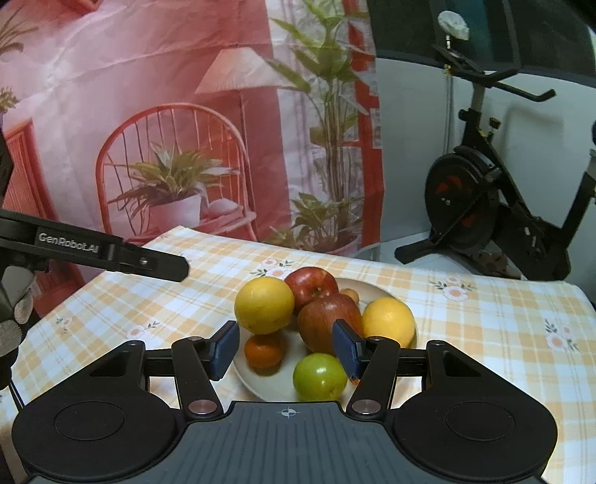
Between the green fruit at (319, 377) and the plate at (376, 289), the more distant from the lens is the plate.
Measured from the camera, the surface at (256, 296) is 10 in away.
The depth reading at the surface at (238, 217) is 31 in.
